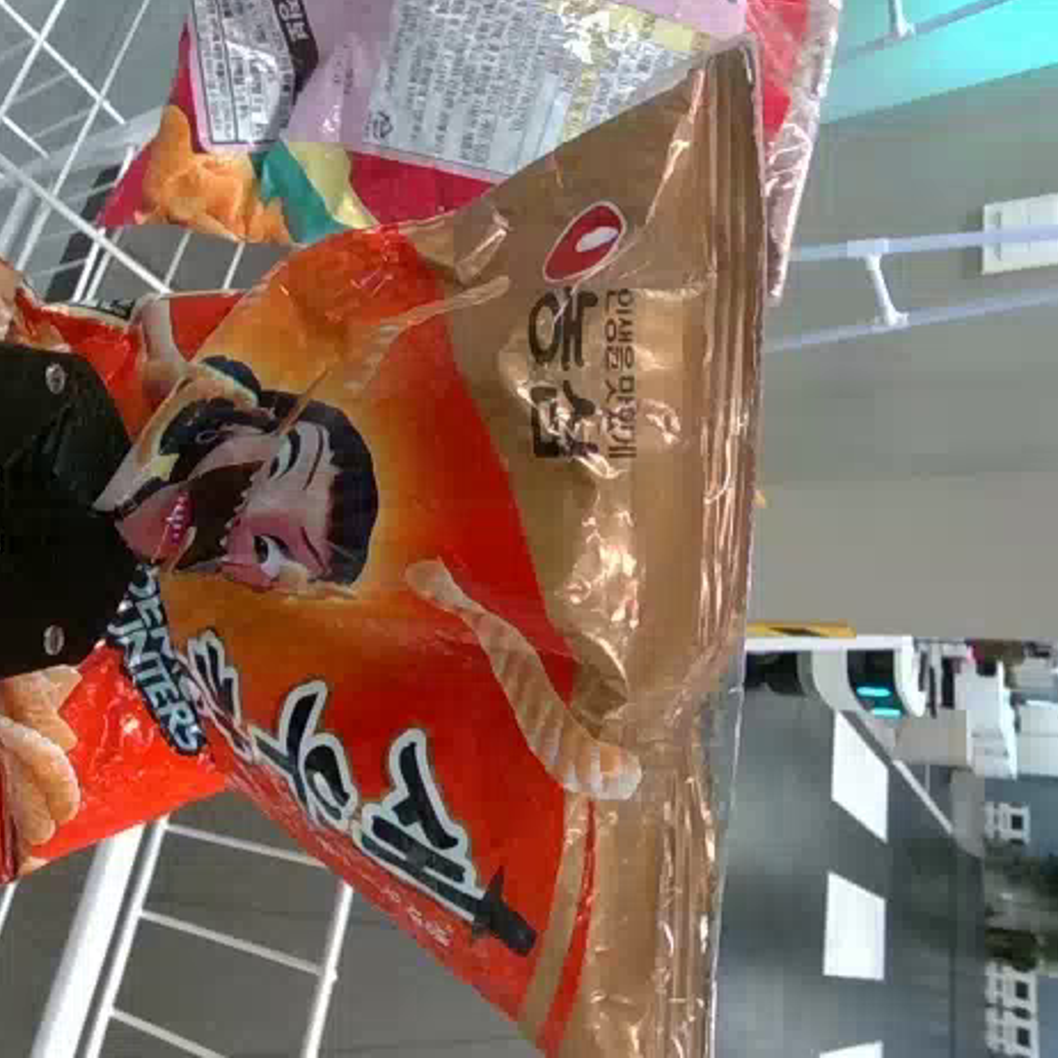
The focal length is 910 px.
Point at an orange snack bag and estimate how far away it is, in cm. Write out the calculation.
Pixel: (438, 495)
Opposite edges: (121, 525), (747, 557)
Size in the image = √((747 - 121)² + (557 - 525)²) = 627 px
Physical size ≈ 10.7 cm
Distance = focal length × physical size / size in the image = 910 × 10.7 / 627 = 15.5 cm
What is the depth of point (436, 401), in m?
0.143
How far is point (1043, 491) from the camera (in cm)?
124.2
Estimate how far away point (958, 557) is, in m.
1.450
